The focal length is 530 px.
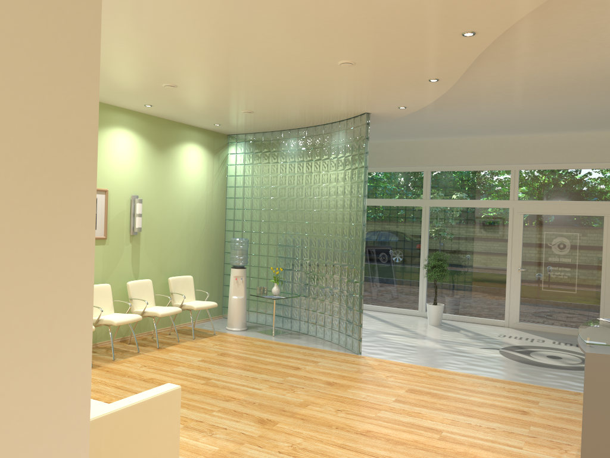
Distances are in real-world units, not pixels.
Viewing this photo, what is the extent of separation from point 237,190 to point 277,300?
212cm

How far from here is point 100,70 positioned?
558 centimetres

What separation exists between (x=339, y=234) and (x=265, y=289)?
5.31 ft

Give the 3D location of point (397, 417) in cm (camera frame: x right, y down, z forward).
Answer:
(88, 179, 503)

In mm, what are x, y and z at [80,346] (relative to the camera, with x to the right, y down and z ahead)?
(-953, 500, 2245)

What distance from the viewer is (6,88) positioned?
193 cm

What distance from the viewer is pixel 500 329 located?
9.52m

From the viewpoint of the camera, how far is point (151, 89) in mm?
6348

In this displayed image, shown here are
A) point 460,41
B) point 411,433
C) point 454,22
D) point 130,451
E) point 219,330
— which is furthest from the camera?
point 219,330

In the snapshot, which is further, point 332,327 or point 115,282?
point 332,327

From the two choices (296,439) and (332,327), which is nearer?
(296,439)

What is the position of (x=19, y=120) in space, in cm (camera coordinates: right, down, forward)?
(-107, -40, 197)

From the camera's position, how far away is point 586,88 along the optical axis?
6206mm

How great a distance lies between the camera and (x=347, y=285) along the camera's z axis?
767 cm

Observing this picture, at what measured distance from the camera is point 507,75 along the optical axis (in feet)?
19.0

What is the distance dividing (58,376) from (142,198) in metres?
6.03

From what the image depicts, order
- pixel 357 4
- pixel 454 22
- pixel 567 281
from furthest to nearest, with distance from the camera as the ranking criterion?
pixel 567 281 → pixel 454 22 → pixel 357 4

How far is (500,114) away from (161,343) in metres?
5.96

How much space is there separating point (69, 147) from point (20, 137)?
212 mm

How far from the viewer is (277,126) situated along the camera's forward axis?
8.62 m

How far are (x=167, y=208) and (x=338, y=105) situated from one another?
328 cm

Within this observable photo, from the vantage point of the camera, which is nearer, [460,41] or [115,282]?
[460,41]

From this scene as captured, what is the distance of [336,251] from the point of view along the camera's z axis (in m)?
7.97
